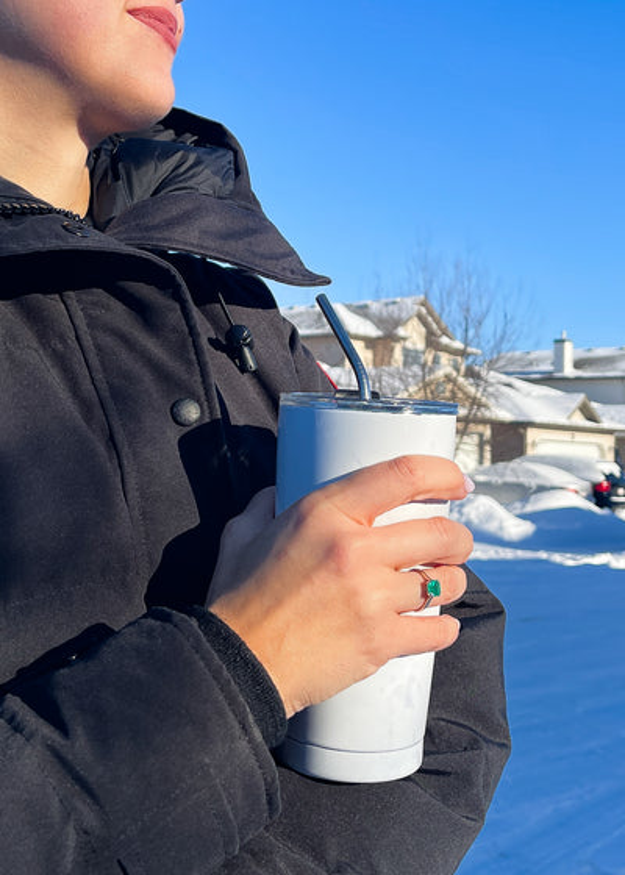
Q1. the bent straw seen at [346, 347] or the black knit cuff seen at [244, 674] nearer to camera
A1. The black knit cuff.

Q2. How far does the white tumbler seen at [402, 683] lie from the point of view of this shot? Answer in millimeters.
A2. 558 millimeters.

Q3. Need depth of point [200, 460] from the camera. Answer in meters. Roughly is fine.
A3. 0.63 meters.

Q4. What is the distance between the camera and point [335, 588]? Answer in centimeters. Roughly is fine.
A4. 50 centimeters.

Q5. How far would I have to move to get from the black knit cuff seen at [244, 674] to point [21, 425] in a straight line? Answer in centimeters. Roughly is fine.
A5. 17 centimeters.

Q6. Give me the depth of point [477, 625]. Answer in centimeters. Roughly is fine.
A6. 67 centimeters.

